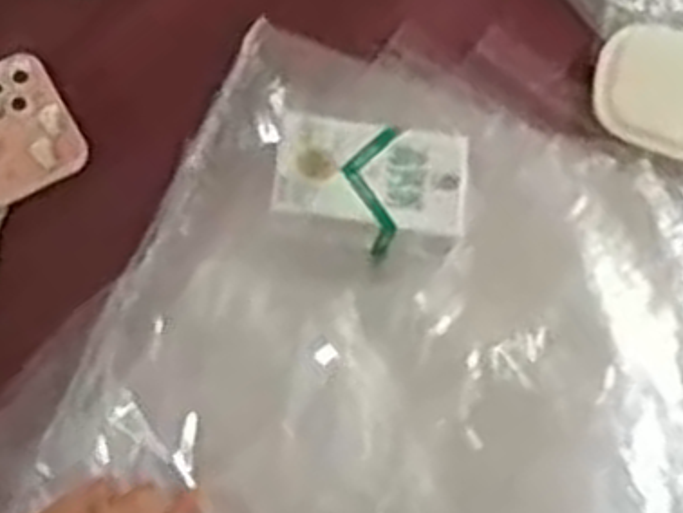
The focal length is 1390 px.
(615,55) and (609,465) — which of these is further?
(615,55)

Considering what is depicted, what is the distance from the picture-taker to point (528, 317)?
0.785m

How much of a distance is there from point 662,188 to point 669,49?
0.091 metres

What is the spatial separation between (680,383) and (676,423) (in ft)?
0.074

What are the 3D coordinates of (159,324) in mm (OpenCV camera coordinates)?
(-100, 37, 761)

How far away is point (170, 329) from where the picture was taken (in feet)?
2.497

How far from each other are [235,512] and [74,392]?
107mm

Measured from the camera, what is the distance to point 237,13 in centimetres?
83.9

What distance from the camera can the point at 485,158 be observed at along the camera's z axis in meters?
0.827

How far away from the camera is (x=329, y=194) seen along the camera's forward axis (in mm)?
774

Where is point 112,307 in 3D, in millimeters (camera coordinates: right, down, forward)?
(-126, 29, 762)

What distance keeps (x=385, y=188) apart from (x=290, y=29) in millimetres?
130

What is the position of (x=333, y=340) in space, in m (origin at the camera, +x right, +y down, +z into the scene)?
(-0.005, 0.046, 0.767)

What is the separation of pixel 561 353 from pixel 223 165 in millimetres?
214

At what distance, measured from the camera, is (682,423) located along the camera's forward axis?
78.4 cm

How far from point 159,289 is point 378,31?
21.4 cm

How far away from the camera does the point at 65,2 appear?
0.817 m

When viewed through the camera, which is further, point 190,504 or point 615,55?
point 615,55

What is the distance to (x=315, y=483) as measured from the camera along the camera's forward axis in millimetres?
734

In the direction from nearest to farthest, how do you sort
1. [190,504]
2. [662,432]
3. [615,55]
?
1. [190,504]
2. [662,432]
3. [615,55]

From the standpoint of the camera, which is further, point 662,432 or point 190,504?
point 662,432

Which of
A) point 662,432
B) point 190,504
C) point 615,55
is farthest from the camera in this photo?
point 615,55

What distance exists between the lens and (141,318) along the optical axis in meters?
0.761
